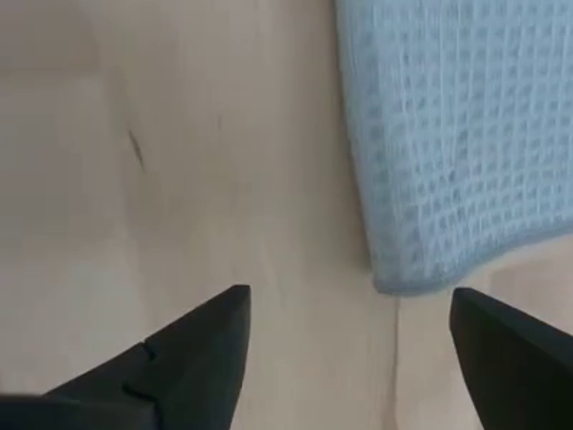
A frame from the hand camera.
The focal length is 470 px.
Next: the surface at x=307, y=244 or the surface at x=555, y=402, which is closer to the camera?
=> That would be the surface at x=555, y=402.
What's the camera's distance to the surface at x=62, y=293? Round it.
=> 13 cm or so.
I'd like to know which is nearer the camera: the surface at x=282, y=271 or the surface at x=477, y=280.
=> The surface at x=282, y=271, by the look of it.
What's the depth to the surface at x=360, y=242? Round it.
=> 16 cm or so.
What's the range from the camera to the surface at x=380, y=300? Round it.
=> 17 cm from the camera.
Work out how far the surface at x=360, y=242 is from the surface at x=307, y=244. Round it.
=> 2 cm
